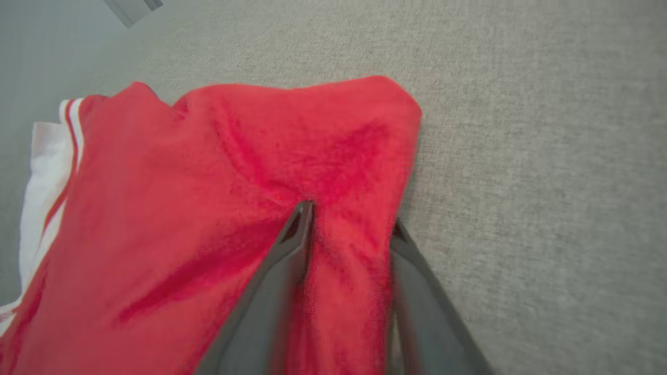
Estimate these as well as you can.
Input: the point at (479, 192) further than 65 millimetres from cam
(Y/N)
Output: Y.
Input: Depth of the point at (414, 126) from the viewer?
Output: Approximately 102 millimetres.
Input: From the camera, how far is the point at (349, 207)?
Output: Approximately 98 millimetres.
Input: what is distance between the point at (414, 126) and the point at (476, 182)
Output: Approximately 31 millimetres.
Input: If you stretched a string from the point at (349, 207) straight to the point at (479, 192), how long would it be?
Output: Approximately 46 millimetres.
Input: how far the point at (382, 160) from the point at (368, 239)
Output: Approximately 31 millimetres.
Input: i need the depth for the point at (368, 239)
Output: Approximately 90 millimetres.
